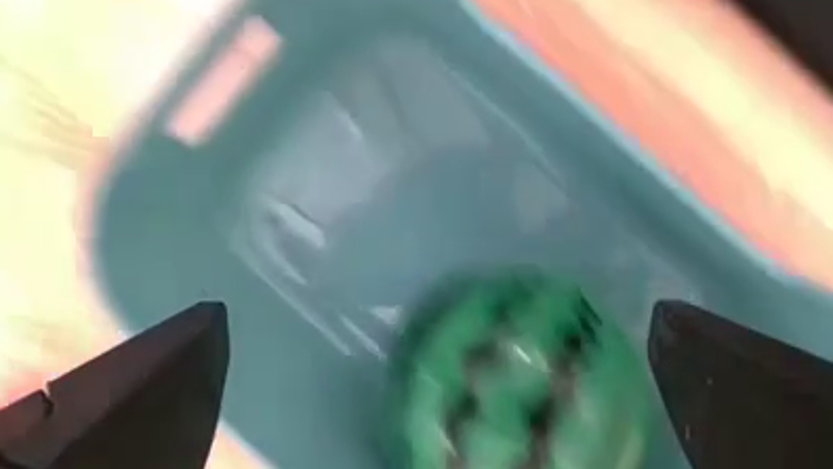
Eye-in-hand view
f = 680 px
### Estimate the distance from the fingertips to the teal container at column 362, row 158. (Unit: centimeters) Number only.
9.4

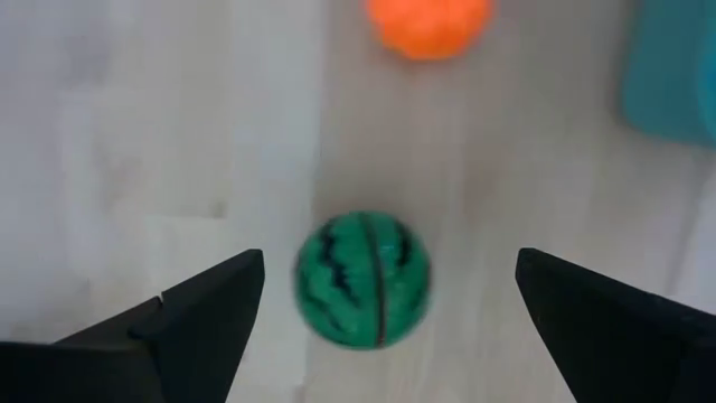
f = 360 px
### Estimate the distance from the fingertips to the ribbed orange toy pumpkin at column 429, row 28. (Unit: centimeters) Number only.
9.4

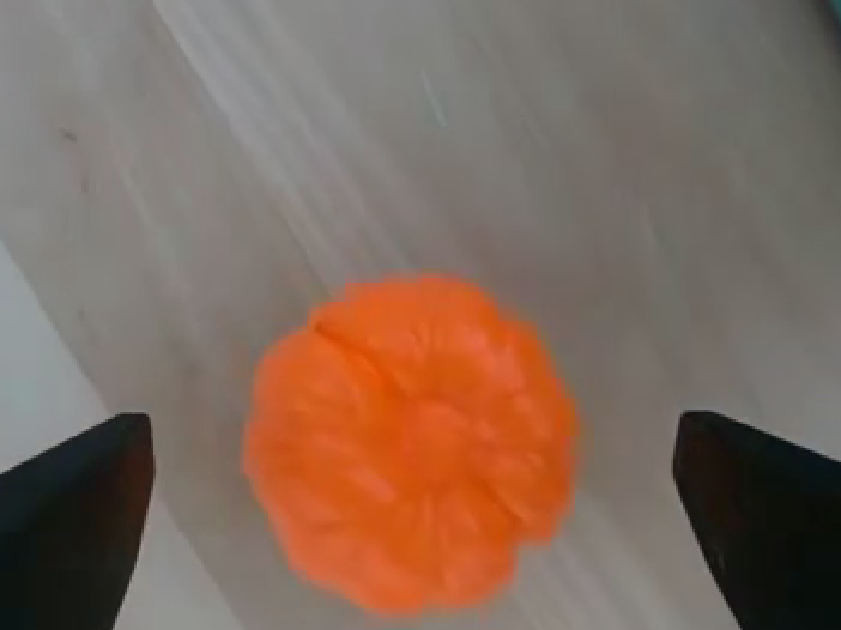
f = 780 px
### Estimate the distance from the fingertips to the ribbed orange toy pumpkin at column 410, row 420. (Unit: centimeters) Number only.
0.5

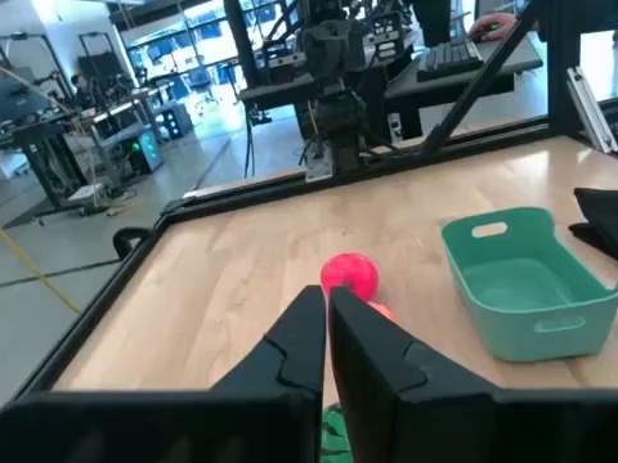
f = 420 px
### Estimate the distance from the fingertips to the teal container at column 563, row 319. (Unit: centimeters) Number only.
26.4

